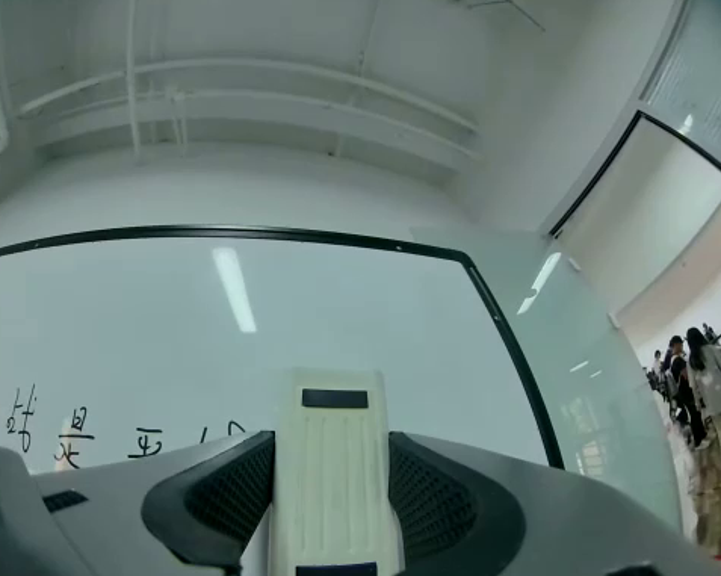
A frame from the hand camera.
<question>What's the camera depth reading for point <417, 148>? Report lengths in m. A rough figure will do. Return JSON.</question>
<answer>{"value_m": 1.68}</answer>
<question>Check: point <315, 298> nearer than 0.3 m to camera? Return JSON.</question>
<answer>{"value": true}</answer>
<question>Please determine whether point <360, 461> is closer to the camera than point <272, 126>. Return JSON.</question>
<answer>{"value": true}</answer>
